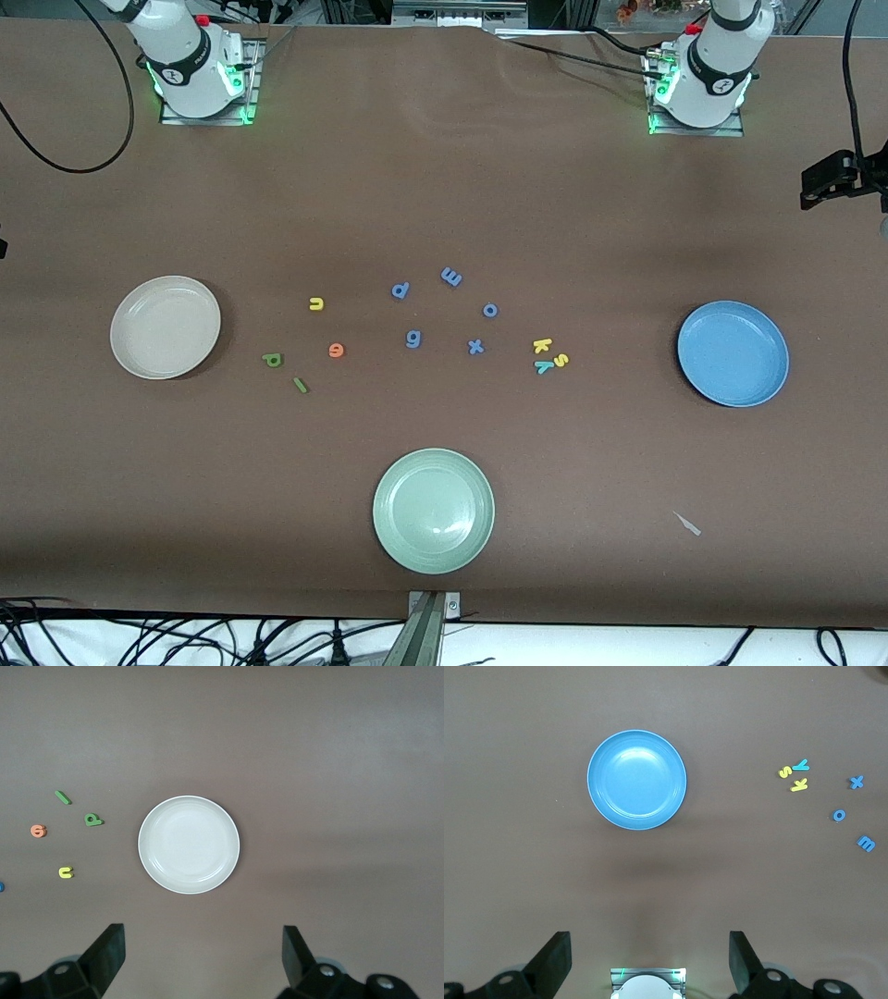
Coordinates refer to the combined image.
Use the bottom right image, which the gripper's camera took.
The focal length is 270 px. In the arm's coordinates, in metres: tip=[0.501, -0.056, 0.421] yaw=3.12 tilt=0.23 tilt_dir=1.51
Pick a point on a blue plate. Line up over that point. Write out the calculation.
Blue plate: at (637, 778)
Going straight down, the gripper lands at: (664, 803)
Offset right in the image ≈ -0.053 m
Offset up in the image ≈ 0.050 m
Image right, in the arm's axes = (cos(yaw), sin(yaw)) = (cos(3.12), sin(3.12)) = (-1.000, 0.022)
Image up, in the arm's axes = (-sin(yaw), cos(yaw)) = (-0.022, -1.000)
Move = offset right × image right + offset up × image up = -0.053 × (-1.000, 0.022) + 0.050 × (-0.022, -1.000) = (0.052, -0.051) m
Target = tip + move = (0.501, -0.056) + (0.052, -0.051) = (0.553, -0.107) m
Length of the move = √(0.052² + (-0.051)²) = 0.073 m
Lined up already (within 0.02 m)? 0.073 ≥ 0.02, so no
